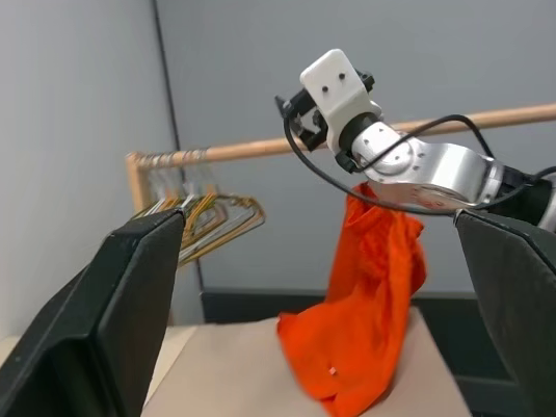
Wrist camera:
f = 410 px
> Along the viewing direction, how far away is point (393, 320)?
51.2 cm.
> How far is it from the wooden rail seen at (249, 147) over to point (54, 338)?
67.1 cm.
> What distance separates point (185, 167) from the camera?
74.1 cm.
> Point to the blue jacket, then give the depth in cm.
No blue jacket in this image.
